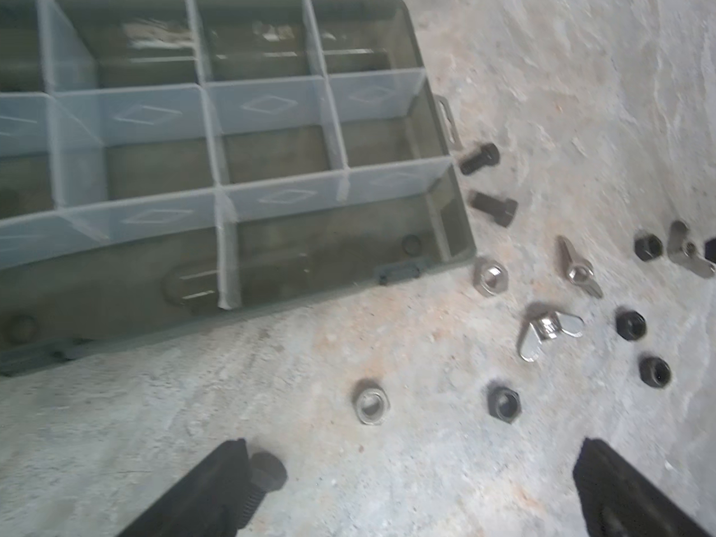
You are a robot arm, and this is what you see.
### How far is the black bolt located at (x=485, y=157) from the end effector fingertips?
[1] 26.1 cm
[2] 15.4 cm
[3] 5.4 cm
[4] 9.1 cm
1

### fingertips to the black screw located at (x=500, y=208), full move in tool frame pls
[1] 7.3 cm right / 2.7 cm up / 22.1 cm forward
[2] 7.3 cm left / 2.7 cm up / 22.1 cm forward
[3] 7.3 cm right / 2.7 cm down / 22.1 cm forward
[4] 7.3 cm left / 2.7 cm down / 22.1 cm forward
3

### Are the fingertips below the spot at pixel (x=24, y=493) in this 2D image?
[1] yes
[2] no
2

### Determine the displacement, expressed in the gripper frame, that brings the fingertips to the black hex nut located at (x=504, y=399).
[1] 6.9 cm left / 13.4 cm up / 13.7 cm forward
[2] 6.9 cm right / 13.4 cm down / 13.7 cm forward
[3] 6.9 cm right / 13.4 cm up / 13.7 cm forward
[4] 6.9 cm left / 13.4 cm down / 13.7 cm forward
2

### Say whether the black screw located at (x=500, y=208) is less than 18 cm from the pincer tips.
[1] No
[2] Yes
1

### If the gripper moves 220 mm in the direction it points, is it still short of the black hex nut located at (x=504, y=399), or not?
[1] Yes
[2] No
2

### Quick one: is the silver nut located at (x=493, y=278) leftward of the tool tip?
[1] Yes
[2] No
2

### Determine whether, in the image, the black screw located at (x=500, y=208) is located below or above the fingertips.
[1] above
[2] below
1

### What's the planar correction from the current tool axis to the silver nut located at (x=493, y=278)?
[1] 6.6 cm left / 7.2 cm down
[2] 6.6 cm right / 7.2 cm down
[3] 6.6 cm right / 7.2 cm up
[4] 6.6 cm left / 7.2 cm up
2

